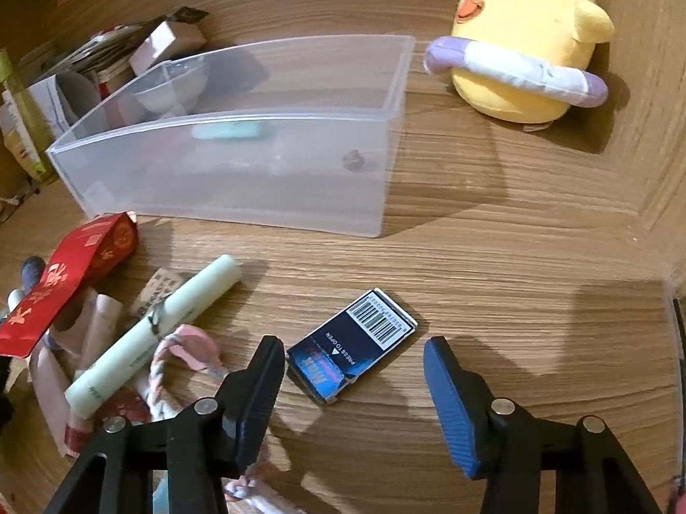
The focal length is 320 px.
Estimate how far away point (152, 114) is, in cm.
25.2
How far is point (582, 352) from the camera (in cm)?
11.8
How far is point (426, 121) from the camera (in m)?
0.252
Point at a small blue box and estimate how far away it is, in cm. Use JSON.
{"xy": [361, 334], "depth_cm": 12.7}
